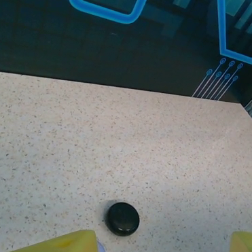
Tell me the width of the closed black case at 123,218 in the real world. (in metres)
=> Probably around 0.048 m.
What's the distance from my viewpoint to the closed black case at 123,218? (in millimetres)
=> The closed black case at 123,218 sits about 365 mm away.
